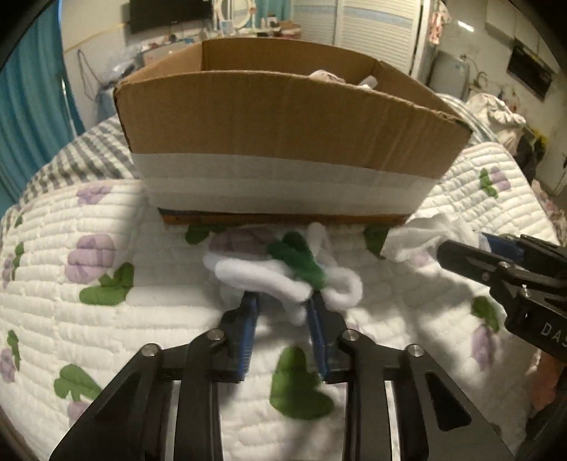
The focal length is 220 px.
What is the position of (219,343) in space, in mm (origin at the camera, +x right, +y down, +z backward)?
(-24, 40, -75)

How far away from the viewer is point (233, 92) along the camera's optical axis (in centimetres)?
7.4

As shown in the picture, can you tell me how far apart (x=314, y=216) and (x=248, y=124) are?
0.268ft

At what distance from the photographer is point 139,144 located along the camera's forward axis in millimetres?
88

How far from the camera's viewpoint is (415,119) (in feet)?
0.279

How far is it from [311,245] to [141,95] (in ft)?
0.394

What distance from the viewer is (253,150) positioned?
0.100 meters

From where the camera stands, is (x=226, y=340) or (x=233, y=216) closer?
(x=226, y=340)

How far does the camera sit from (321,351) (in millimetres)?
76

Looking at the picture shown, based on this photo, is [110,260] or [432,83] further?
[432,83]

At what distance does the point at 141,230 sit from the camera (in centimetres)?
14.3

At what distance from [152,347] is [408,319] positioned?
0.499ft

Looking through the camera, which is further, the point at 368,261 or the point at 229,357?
the point at 368,261

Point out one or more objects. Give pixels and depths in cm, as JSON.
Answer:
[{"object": "cardboard box", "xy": [283, 120], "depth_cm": 8.7}]

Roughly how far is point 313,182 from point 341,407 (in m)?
0.130

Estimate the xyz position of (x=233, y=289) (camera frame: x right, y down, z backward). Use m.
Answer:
(-0.027, 0.029, -0.119)

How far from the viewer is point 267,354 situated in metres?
0.108

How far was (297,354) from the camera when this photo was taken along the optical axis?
0.110m
